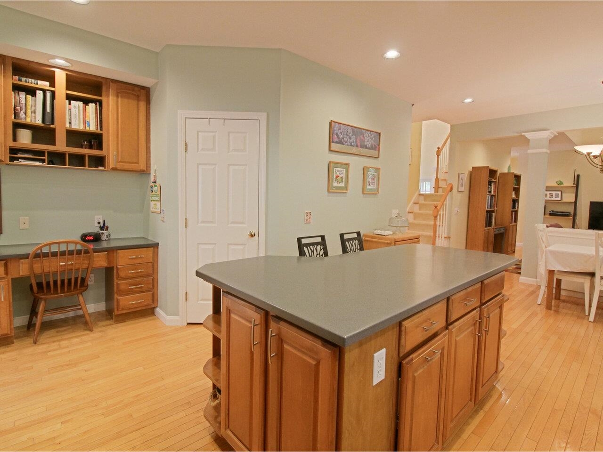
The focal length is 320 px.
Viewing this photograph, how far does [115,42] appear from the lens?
3.02 meters

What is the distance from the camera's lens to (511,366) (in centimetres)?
260

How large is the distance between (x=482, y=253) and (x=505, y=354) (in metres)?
1.08

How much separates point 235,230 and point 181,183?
697 millimetres

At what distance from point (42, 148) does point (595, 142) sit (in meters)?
8.87

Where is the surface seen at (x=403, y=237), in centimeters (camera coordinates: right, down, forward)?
(129, 15, 403)

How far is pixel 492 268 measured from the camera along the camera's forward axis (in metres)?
1.92

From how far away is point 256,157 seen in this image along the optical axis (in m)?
3.21

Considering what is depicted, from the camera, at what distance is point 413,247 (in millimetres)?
2723

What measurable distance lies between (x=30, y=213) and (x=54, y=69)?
55.0 inches

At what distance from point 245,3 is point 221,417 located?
2.73m

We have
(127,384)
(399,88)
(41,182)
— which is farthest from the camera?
(399,88)

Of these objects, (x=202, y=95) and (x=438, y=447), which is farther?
(x=202, y=95)

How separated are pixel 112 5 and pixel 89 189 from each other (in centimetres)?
185

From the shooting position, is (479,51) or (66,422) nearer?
(66,422)

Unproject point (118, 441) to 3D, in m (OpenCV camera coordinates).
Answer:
(-1.00, 1.17, 1.73)

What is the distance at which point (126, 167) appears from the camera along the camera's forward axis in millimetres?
3379

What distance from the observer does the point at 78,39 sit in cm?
282

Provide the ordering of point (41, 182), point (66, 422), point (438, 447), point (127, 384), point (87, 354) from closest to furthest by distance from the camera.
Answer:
point (438, 447) → point (66, 422) → point (127, 384) → point (87, 354) → point (41, 182)

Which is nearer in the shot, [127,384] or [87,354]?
[127,384]

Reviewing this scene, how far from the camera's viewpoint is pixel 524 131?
5.16 meters

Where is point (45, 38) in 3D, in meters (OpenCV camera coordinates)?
(-2.17, -1.59, 2.69)

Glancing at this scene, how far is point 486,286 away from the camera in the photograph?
1.88m
